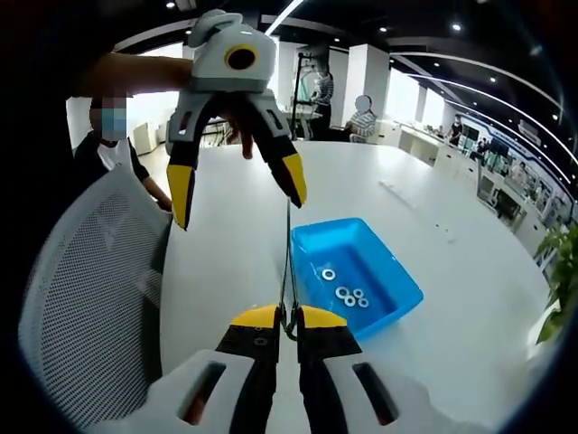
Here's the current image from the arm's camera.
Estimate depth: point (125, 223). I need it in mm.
approx. 216 mm
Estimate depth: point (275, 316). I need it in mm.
approx. 92 mm
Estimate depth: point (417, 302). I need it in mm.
approx. 172 mm
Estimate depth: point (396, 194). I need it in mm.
approx. 491 mm
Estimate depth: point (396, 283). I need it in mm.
approx. 220 mm
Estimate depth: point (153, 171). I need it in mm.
approx. 2342 mm
